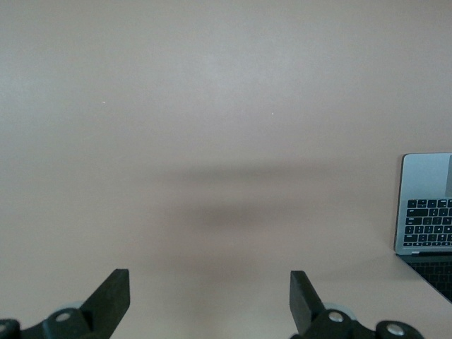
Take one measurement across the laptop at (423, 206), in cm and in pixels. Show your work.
Actual span ≈ 22.8 cm
Edges: (423, 153), (423, 277)
Apparent span = 277 - 153 = 124 px
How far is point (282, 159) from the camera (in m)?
0.538
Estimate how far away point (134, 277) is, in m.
0.610
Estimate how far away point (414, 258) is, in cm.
54.7
